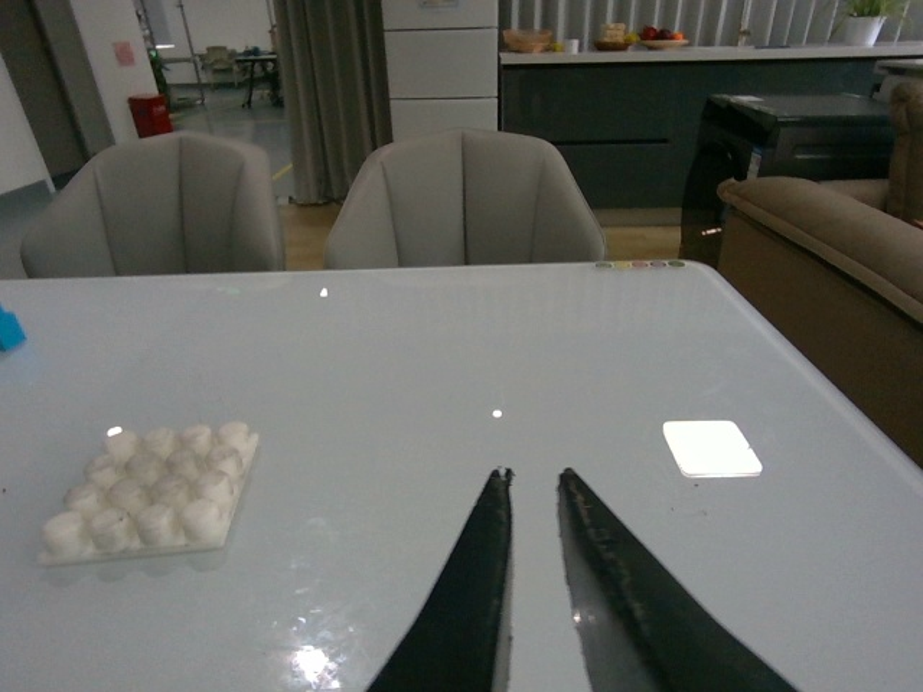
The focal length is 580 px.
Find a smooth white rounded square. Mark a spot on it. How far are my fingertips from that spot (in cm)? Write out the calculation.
Where the fingertips would meet: pixel (507, 481), depth ≈ 10.0 cm
Smooth white rounded square: pixel (710, 449), depth ≈ 50.5 cm
Forward = object depth - fingertip depth = 50.5 - 10.0 = 40.5 cm
Right of the fingertips ≈ 21.1 cm
Down from the fingertips ≈ 6.2 cm
Total distance = √(forward² + right² + down²) = √(40.5² + 21.1² + 6.2²) = 46.1 cm
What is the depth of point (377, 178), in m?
0.980
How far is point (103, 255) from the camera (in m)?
1.010
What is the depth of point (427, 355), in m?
0.666
